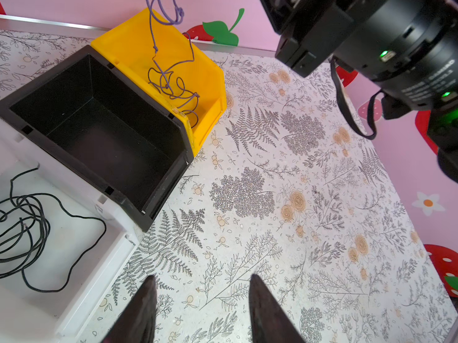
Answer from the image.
[request] Is the black plastic bin near (82, 110) narrower than a width of 20 centimetres? Write 1 for yes and 0 for no.
[reply] 1
[request] Going by the picture alone, is the yellow bin near (125, 45) up or down from the black plastic bin near (82, 110)? One word.
[reply] Up
